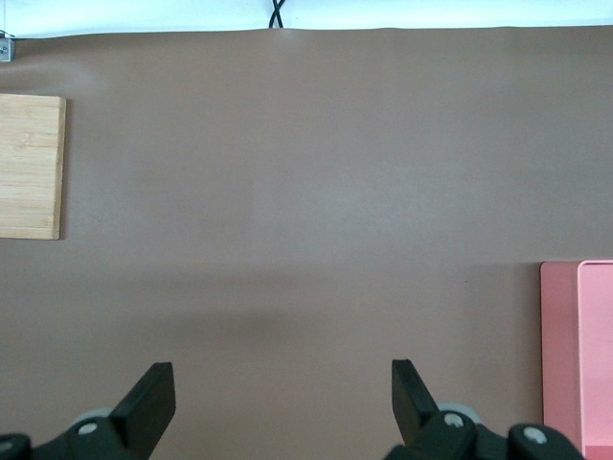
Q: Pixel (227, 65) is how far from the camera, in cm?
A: 62.0 cm
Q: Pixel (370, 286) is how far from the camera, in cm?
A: 61.0 cm
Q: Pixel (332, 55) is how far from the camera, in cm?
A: 61.7 cm
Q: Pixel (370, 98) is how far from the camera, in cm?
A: 61.4 cm
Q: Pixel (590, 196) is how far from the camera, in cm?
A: 60.5 cm
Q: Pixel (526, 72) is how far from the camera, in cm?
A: 61.0 cm
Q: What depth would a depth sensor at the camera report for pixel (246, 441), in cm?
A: 60.9 cm
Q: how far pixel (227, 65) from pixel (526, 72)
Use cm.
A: 49.8 cm
